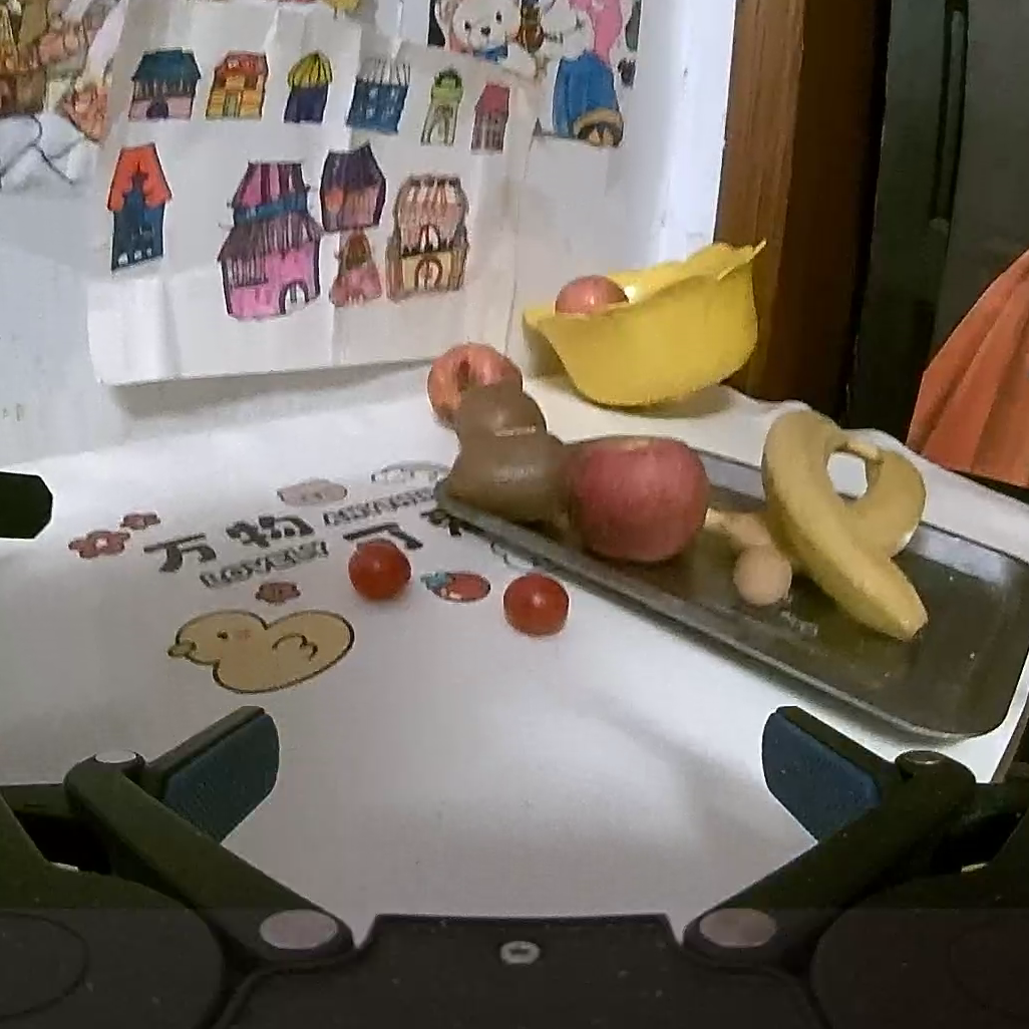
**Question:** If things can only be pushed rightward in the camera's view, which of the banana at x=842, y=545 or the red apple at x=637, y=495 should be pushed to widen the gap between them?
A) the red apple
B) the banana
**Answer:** B

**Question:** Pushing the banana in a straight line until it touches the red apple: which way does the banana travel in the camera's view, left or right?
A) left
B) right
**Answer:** A

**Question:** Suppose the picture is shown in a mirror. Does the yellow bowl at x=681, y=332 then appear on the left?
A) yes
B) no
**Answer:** A

